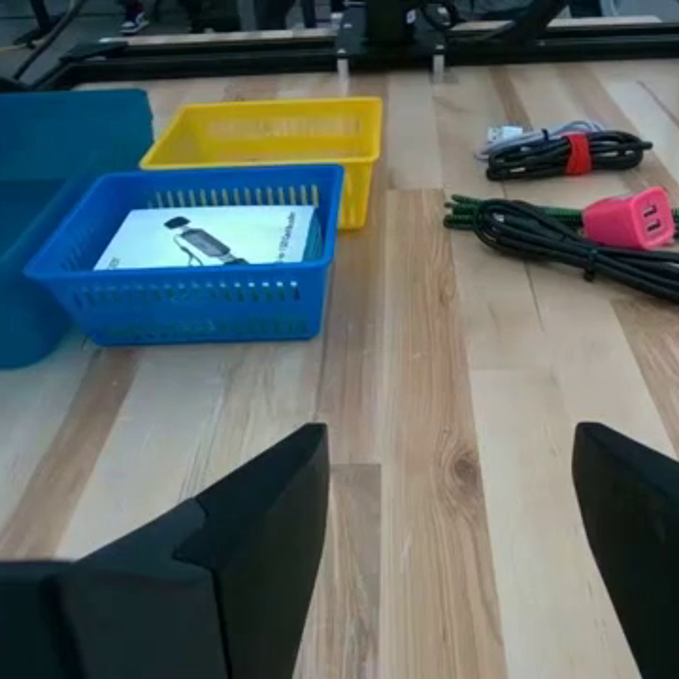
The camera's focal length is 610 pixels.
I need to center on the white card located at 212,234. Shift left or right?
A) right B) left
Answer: B
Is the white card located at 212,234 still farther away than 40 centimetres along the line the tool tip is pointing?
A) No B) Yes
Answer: A
